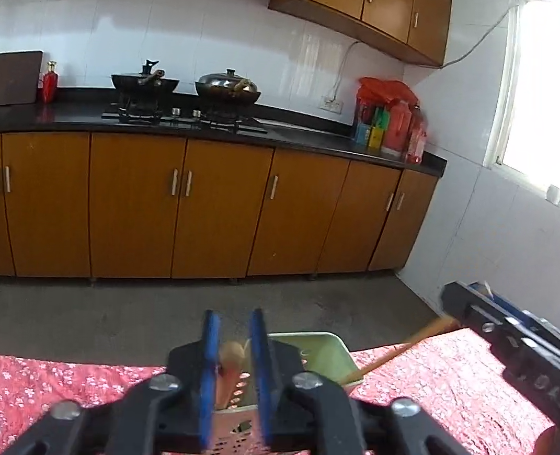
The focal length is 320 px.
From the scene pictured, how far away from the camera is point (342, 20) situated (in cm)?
148.8

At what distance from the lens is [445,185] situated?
6.029 feet

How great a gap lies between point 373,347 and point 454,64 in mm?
1779

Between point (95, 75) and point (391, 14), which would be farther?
point (391, 14)

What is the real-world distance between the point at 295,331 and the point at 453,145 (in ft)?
4.801

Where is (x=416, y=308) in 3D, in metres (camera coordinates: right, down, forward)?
(0.874, 0.491, 1.858)

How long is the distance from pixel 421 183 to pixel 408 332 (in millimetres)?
867

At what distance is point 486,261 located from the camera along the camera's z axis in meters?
1.564

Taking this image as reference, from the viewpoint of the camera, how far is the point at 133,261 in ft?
4.299

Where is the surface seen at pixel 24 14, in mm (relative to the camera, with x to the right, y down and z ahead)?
(-1264, -1163, 988)

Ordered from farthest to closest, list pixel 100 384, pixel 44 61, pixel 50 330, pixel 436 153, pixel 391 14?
pixel 436 153 → pixel 391 14 → pixel 44 61 → pixel 50 330 → pixel 100 384

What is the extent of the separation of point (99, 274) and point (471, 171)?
81.44 inches

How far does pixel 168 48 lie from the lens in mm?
1439

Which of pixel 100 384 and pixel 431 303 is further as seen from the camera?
pixel 431 303

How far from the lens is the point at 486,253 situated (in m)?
1.566

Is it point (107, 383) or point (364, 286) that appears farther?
point (364, 286)

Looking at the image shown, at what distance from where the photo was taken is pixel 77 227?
1.128 metres

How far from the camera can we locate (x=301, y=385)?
0.224 feet

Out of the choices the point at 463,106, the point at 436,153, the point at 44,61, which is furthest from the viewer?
the point at 436,153

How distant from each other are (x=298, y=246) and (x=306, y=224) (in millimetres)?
131

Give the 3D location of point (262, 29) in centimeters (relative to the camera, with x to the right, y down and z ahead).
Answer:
(-6.3, -113.4, 159.3)

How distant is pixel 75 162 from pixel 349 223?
1.354 m

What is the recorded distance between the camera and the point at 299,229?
1.601 m
